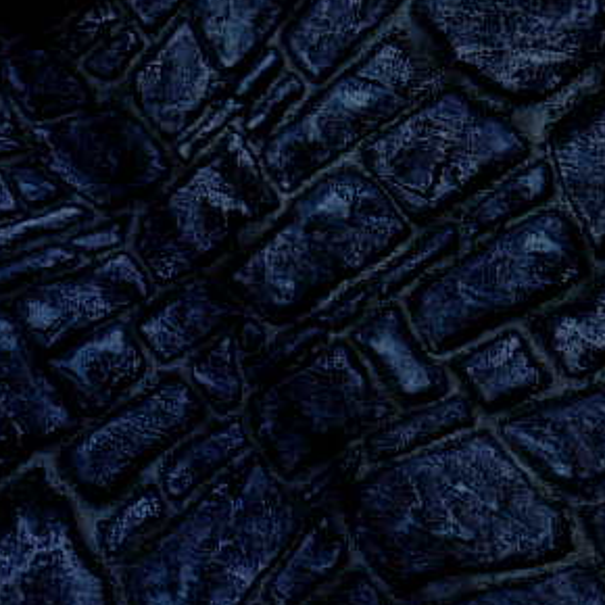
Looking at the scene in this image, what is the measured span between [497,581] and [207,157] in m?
3.16

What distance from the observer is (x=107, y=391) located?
12.9 feet

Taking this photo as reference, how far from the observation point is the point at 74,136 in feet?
14.9

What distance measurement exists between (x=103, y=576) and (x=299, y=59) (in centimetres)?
295

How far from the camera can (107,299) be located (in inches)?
165

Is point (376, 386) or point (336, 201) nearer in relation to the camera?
point (336, 201)

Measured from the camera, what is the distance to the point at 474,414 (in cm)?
419

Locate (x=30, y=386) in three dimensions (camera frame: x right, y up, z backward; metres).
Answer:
(-1.46, -0.43, -3.60)

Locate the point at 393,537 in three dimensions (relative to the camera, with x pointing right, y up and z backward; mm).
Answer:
(548, -1427, -4720)

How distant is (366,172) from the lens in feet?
12.9

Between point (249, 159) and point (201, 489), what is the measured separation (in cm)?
201

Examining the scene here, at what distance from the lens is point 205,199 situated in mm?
4595

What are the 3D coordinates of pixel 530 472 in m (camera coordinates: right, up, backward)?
(1.26, -0.89, -4.15)

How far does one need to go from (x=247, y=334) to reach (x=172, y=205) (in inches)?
41.1

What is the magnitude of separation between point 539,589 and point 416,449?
0.98m

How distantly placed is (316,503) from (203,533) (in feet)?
2.93

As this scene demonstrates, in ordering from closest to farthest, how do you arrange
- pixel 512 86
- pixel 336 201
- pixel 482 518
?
pixel 512 86
pixel 336 201
pixel 482 518

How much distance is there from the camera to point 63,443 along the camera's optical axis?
3613mm

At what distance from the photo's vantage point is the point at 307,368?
465 centimetres

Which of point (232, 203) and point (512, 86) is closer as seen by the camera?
point (512, 86)

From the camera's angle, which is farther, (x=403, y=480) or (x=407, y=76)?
(x=403, y=480)

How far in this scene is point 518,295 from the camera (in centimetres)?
378

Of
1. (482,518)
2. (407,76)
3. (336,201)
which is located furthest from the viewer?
(482,518)
